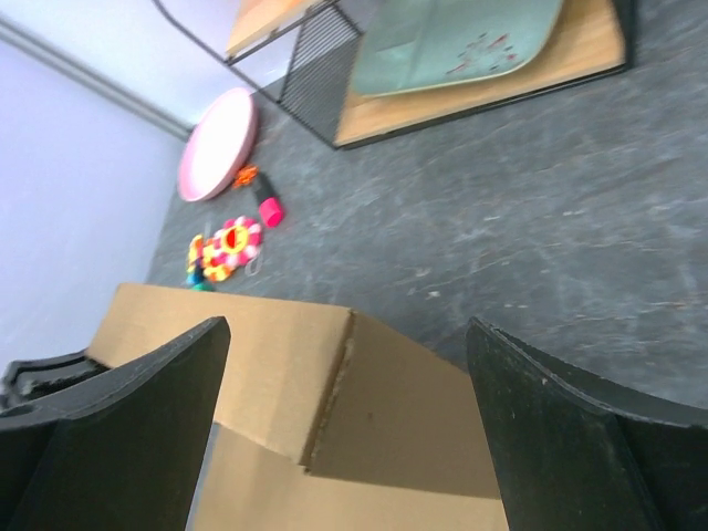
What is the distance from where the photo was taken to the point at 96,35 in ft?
2.26

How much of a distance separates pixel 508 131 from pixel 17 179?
754mm

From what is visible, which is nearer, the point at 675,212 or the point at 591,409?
the point at 591,409

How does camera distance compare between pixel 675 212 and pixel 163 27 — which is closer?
pixel 675 212

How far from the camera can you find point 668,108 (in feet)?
0.93

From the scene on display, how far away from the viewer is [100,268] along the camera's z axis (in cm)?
77.7

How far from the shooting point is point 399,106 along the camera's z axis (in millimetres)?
437

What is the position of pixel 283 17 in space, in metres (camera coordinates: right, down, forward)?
(-0.053, -0.194, 0.334)

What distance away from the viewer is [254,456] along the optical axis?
43.7cm

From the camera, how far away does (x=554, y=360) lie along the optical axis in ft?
0.34

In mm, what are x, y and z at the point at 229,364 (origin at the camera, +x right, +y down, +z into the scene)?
(-56, 45, 198)

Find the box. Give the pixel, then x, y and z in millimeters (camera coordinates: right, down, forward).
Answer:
(366, 409), at (6, 55, 166)

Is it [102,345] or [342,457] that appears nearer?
[342,457]

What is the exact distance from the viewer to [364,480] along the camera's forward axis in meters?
0.17

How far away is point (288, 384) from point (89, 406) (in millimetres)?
96

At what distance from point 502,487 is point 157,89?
0.88m

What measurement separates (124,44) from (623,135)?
0.74 meters

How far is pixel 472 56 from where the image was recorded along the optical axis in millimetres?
380
